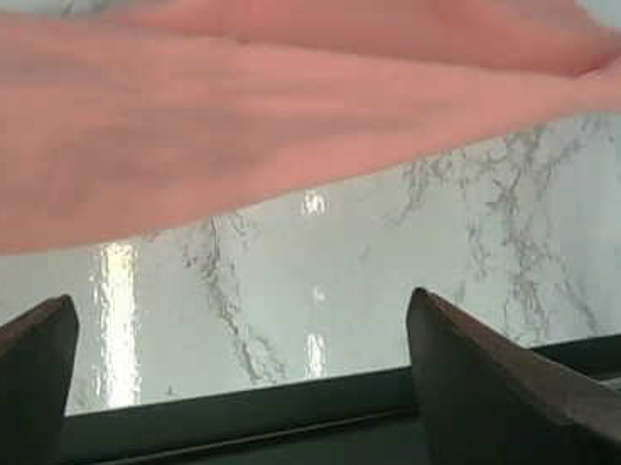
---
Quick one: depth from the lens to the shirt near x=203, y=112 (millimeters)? 358 mm.
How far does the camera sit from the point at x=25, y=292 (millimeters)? 330 mm.
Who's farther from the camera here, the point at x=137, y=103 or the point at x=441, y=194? The point at x=441, y=194.
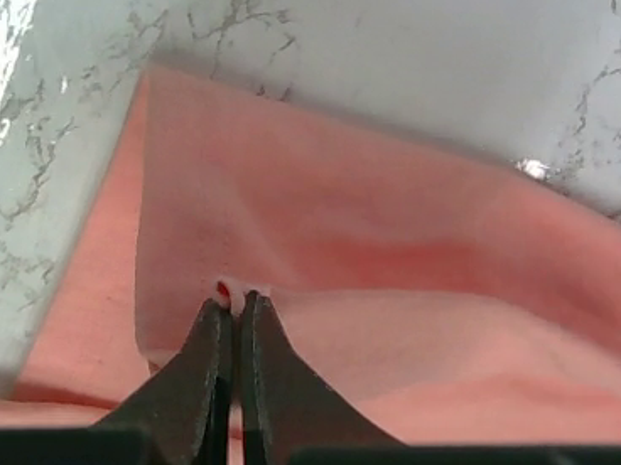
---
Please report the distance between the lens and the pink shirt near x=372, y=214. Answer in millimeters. 226 mm.
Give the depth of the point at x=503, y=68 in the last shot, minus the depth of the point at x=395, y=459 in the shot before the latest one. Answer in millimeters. -238 mm.
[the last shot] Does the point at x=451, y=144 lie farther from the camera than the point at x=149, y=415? Yes.
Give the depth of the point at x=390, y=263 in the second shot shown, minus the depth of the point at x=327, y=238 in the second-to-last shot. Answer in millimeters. -199 mm.
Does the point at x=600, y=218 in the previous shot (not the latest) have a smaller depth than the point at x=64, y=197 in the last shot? No.
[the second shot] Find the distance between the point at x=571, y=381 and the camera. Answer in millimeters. 256 mm.
